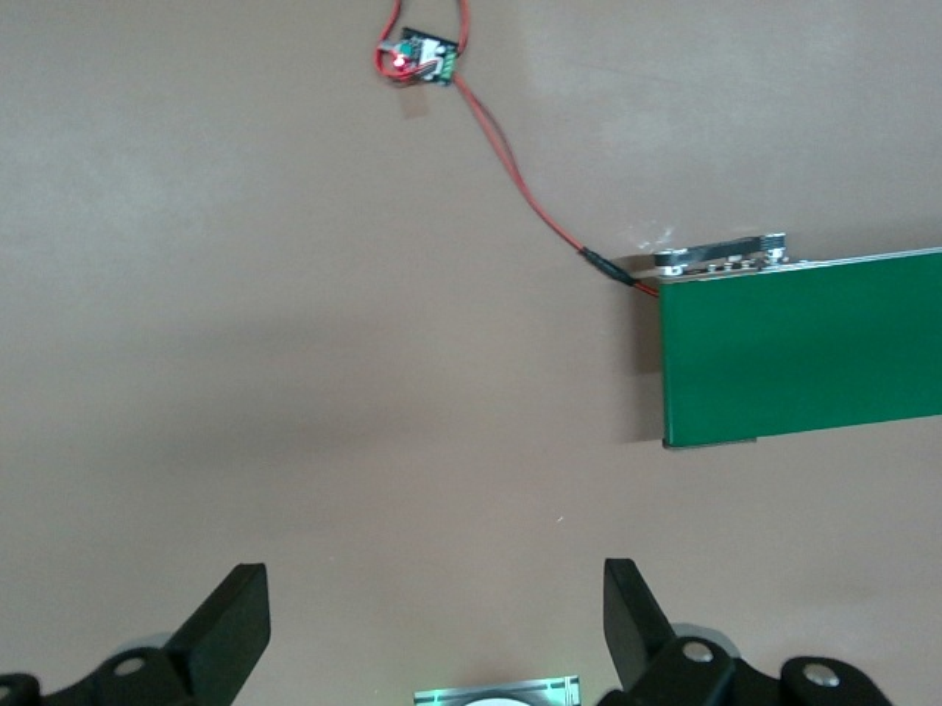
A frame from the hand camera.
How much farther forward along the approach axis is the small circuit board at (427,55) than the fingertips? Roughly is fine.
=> 13in
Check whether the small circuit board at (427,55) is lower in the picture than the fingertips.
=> no
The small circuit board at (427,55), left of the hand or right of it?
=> left
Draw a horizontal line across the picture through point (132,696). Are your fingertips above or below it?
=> above
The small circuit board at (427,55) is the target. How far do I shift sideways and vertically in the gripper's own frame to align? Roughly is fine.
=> left: 1in, up: 11in
